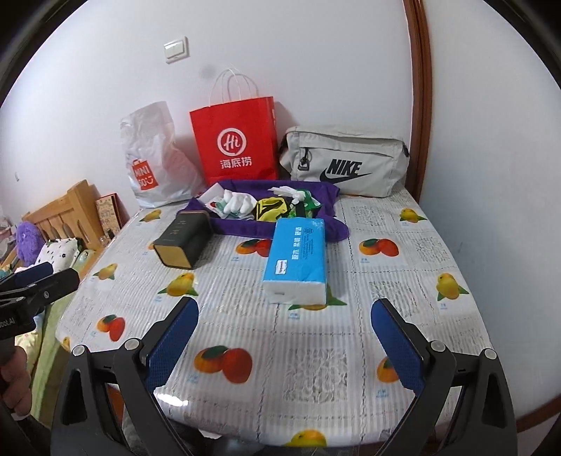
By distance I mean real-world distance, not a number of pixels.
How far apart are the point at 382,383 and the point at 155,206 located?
0.75m

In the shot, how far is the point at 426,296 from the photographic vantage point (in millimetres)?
299

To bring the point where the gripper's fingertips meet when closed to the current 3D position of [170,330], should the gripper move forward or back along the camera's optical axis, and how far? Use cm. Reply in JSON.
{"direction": "back", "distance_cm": 5.3}

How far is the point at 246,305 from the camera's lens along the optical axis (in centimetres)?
32.5

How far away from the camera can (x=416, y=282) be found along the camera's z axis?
1.071 ft

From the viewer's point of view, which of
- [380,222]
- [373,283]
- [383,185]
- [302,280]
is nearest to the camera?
[302,280]

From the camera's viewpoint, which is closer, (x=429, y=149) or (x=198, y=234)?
(x=198, y=234)

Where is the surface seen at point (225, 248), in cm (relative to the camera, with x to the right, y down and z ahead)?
(-12.6, 2.1, 44.1)

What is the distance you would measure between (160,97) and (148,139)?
0.24m

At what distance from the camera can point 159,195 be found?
0.58m

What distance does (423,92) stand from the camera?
19.03 inches

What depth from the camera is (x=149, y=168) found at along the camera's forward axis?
51.1cm

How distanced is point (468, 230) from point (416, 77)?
0.52 metres

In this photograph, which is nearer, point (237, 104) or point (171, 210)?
point (237, 104)

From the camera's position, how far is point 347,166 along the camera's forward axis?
1.756 feet

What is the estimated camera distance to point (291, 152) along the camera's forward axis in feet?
1.92

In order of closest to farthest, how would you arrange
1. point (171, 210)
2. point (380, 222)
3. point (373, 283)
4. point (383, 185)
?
point (373, 283), point (380, 222), point (383, 185), point (171, 210)

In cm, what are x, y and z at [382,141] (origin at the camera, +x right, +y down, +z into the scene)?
(27.0, -26.8, 51.2)

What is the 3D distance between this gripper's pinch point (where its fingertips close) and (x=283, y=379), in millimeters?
171

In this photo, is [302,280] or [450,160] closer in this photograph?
[302,280]

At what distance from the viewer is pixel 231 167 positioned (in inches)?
24.09

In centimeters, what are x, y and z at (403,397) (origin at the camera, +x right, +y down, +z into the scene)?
(14.7, 19.8, 18.4)

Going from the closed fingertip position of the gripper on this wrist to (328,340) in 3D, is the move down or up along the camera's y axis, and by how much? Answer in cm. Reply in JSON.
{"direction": "down", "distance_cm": 10.3}

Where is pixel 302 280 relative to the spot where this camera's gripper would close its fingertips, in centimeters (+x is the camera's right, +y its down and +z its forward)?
(2.2, 2.1, 16.0)

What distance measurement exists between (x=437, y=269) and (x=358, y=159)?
0.34 metres

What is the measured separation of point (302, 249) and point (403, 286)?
0.19m

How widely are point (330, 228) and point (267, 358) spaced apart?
0.889 ft
